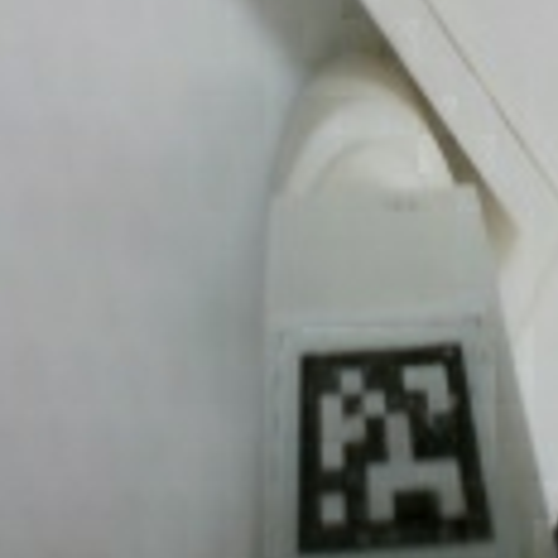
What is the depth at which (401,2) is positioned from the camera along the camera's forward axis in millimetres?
121

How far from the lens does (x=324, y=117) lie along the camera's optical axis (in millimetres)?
127

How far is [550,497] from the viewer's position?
13.6cm

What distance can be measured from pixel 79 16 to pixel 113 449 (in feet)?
0.166

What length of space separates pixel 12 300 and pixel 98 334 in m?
0.017

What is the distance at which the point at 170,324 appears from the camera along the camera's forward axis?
159mm

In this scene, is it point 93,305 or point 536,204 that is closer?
point 536,204

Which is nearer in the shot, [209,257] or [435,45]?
[435,45]

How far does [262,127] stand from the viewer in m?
0.151

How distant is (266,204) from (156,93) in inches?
0.97

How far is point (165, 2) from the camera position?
147 mm

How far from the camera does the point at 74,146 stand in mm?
152

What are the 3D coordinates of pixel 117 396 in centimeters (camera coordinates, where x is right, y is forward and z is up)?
(-3.3, 16.1, -1.4)

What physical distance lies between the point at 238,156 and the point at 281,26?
0.017 m

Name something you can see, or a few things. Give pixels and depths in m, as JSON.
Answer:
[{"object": "leg", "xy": [367, 127], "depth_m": 0.124}]

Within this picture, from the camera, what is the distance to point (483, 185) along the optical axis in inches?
5.15

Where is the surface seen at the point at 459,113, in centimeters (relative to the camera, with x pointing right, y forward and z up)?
(3.0, 12.5, 1.6)

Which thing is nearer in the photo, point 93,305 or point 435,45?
point 435,45
